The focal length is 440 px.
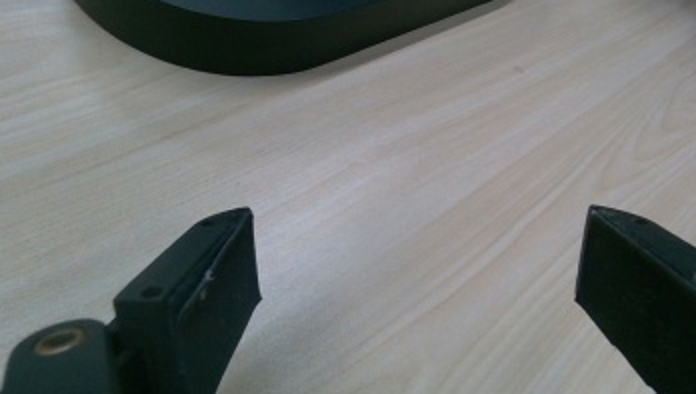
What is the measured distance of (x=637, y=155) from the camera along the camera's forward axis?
0.23m

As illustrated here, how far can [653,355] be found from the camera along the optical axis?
2.86 inches

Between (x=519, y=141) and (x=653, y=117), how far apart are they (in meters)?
0.11

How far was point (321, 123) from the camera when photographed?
188 millimetres

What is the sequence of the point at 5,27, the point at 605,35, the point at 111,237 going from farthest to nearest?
1. the point at 605,35
2. the point at 5,27
3. the point at 111,237

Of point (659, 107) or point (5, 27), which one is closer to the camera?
point (5, 27)

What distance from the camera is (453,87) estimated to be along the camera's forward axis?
22.2cm

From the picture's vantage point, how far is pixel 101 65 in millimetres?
177

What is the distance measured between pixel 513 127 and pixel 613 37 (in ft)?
0.48

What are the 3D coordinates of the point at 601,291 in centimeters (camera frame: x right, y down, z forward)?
(5.3, 2.0, 8.7)

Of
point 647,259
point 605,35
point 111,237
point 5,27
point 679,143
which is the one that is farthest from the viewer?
point 605,35

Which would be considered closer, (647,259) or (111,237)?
(647,259)

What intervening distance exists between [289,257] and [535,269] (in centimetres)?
10.1

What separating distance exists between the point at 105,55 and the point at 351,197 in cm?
11.4

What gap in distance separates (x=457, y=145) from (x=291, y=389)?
12.7 cm

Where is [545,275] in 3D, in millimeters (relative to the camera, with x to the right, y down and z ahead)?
(82, 32, 175)

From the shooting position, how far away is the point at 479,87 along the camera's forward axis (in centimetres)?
22.7

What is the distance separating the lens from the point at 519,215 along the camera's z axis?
7.41 inches

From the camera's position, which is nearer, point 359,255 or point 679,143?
point 359,255

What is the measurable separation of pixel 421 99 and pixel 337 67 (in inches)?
1.70

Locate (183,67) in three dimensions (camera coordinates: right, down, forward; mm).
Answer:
(-68, -54, 186)

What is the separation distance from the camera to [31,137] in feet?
0.51

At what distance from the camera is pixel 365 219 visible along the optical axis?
0.555 ft
